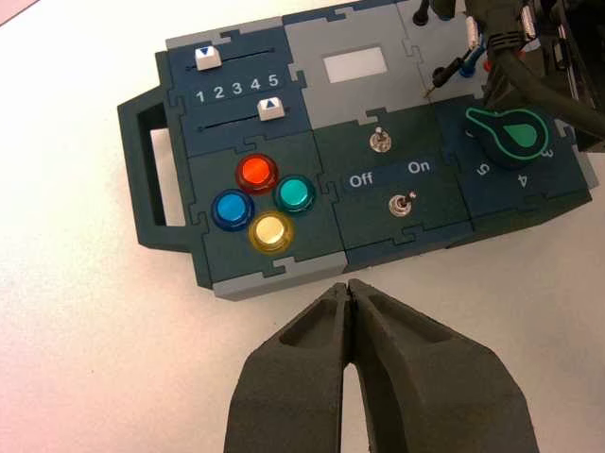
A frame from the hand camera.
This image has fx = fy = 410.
From the viewpoint of this photo, the knob located at (508, 135) is 30.1 cm away.
The depth of the spot at (273, 309) is 38.0 cm.
The spot at (476, 372) appears at a camera distance of 7.4 cm.
Measured from the camera, the closer of the spot at (583, 338) and the spot at (562, 195) is the spot at (562, 195).
The spot at (500, 91) has a depth from the camera of 26.6 cm.
The distance separating the knob located at (508, 135) and the spot at (476, 372) is roughly 27.5 cm.
In this image, the depth of the spot at (96, 270) is roughly 39.0 cm.
The spot at (61, 302) lies at roughly 38.4 cm from the camera.
